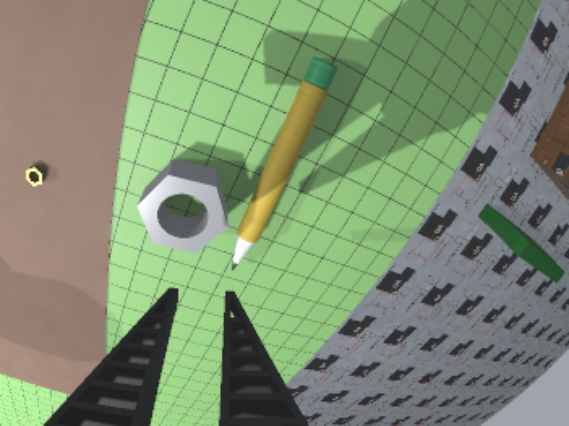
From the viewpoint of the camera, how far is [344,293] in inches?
8.91

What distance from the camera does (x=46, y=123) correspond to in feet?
0.446

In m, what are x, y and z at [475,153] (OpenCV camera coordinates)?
(0.804, -0.252, 1.266)

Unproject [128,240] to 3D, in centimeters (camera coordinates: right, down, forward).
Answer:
(-8.8, 1.5, 17.9)

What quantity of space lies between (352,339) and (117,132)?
5.875 feet

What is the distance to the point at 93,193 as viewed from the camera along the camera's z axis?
160mm

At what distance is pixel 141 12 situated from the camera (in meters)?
0.122

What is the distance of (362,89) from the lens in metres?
0.158

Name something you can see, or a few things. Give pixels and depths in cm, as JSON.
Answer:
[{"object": "nut", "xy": [179, 225], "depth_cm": 16.8}, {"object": "marker", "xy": [284, 154], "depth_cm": 15.6}]

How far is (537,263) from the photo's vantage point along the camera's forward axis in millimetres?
1230

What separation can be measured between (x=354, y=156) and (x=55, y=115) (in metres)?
0.153

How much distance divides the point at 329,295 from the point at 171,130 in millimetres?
146

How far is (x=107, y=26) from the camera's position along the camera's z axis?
0.121 meters

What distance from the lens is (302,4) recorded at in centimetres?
13.4

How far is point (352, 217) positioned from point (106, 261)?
0.148 meters
